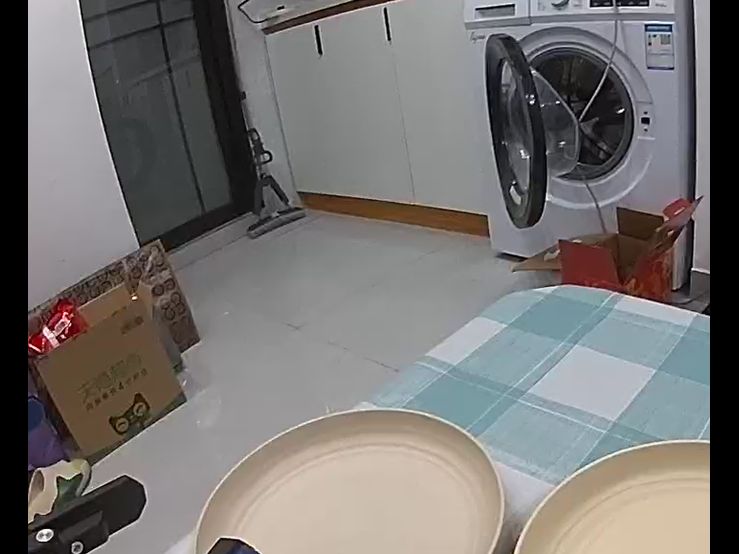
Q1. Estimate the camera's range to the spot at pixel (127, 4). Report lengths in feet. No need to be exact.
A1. 7 feet

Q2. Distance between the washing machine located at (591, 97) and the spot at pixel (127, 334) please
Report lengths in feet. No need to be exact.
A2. 4 feet

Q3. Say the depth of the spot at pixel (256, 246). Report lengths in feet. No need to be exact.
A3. 8 feet

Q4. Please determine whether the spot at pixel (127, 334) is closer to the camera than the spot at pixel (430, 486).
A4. no

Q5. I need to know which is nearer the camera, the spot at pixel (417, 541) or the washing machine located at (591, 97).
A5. the spot at pixel (417, 541)

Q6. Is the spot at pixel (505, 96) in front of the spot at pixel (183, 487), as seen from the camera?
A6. no

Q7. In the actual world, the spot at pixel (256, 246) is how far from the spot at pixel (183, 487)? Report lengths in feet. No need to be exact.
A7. 5 feet

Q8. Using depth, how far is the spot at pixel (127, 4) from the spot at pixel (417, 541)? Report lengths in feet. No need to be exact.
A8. 8 feet

